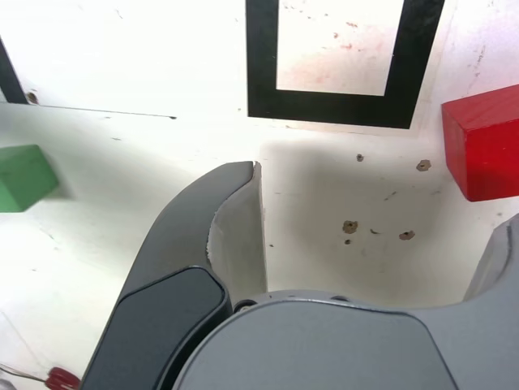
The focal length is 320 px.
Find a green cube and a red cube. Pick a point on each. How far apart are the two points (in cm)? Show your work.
Green cube: at (24, 177), depth ≈ 24.5 cm
Red cube: at (482, 155), depth ≈ 14.4 cm
Offset across the image ≈ 28.5 cm
Depth offset = 24.5 − 14.4 = 10.1 cm
Total distance = √(offset across the image² + depth offset²) = √(28.5² + 10.1²) = 30.2 cm
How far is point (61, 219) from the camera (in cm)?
30.1
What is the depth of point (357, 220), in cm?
22.7
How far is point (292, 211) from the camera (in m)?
0.235
